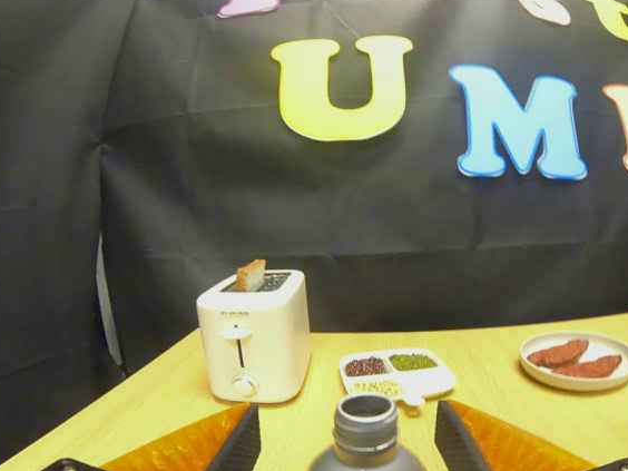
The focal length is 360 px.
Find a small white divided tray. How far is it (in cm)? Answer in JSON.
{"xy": [396, 374], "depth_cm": 51.1}
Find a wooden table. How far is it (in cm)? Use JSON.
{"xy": [608, 430], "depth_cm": 30.5}
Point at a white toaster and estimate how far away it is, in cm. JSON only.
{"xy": [253, 337], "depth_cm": 39.9}
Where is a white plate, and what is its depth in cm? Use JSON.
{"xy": [579, 360], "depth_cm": 48.1}
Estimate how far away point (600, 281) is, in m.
0.74
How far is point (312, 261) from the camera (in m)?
0.75
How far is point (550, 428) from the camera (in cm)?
33.9
